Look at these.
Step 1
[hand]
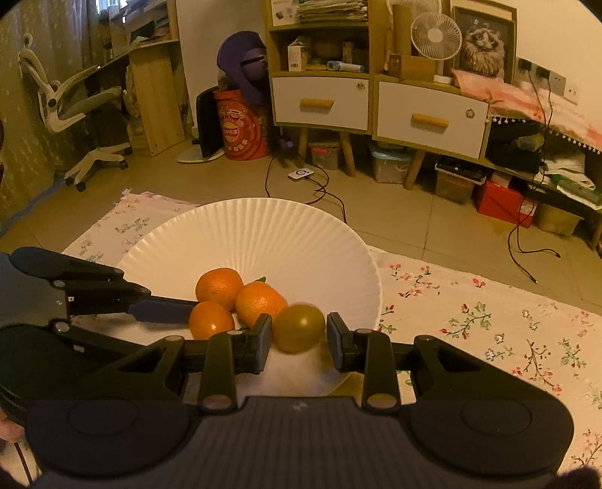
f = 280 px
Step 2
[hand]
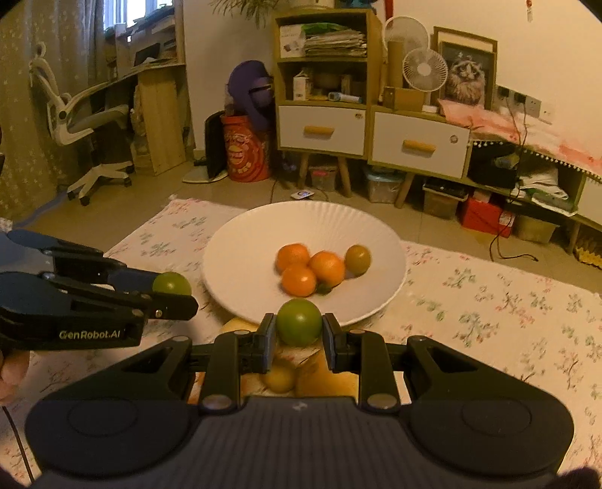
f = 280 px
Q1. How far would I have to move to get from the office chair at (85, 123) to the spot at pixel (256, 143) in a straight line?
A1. ~1078mm

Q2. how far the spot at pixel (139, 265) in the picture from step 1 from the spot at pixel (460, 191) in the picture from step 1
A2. Best guess: 1001mm.

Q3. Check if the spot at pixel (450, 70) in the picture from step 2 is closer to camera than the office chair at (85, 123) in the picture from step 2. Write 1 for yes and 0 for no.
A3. 1

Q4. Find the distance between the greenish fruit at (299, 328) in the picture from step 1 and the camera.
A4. That's 137mm.

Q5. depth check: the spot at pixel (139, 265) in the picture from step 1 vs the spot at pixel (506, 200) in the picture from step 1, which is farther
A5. The spot at pixel (506, 200) in the picture from step 1 sits farther back.

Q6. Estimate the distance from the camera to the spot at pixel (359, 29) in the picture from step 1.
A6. Somewhere near 709mm.

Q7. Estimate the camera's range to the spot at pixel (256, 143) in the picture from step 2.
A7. Somewhere near 1261mm.

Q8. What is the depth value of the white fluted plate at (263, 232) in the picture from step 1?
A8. 255mm.

